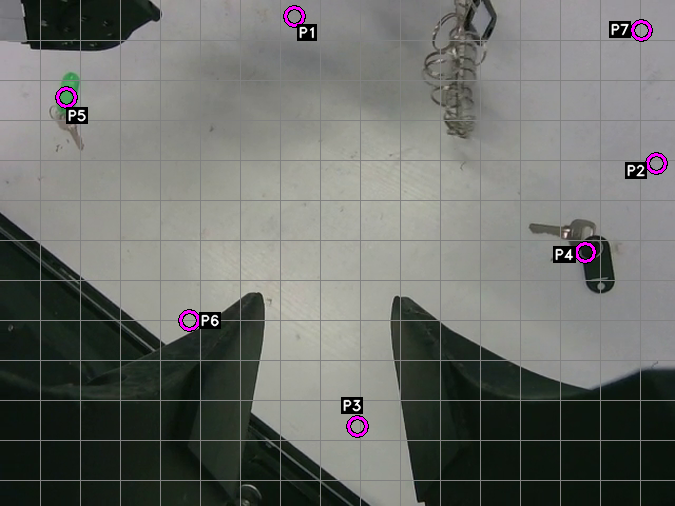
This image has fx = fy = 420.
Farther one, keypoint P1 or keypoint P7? keypoint P1
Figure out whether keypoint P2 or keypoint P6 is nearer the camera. keypoint P2
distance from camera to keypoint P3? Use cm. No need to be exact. 39
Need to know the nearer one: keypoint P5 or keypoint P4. keypoint P4
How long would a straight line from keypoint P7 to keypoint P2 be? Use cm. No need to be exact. 11
